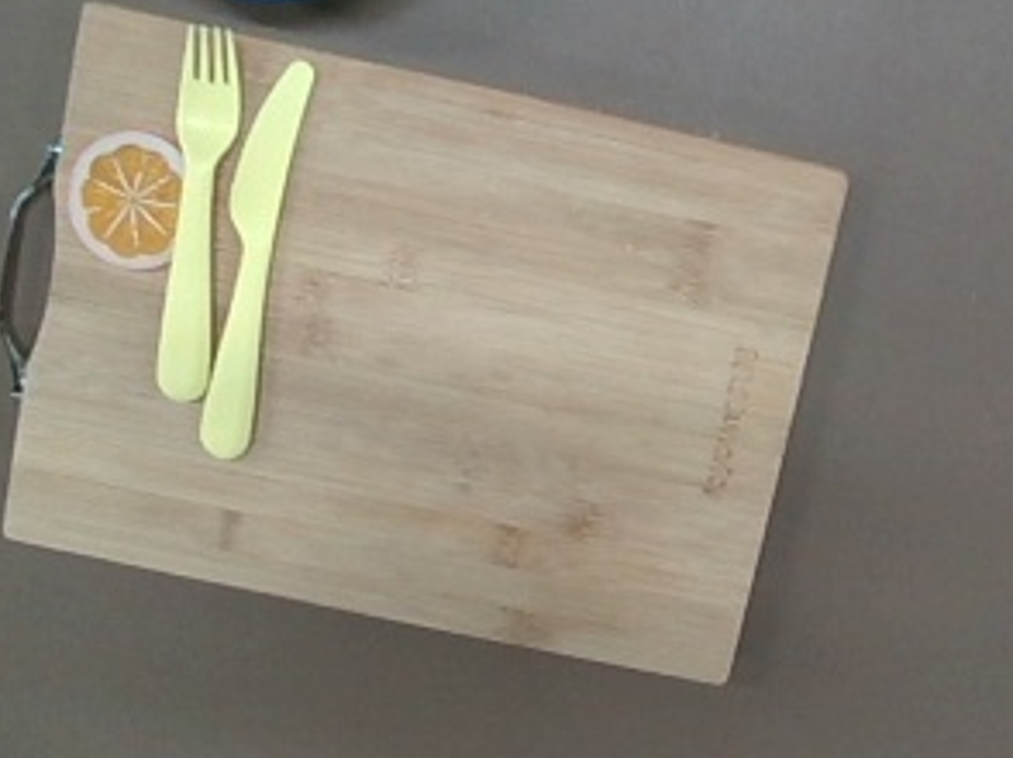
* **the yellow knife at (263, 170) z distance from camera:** 0.56 m
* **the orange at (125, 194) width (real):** 0.05 m
